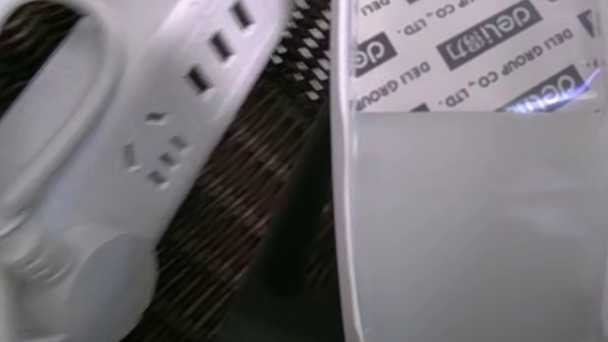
- Calculate the distance from pixel <207, 182> to pixel <147, 200>. Use centimeters. Just the number.
= 6.0
- What depth does the camera see pixel <147, 200> at? Use centimeters. Just the number.
= 18.6
- how much further is pixel <190, 131> than pixel <565, 270> from the cam
Use centimeters. Just the number.
= 12.8
- What distance is pixel <411, 240> from the camera at? Use centimeters. Just the number.
= 7.3
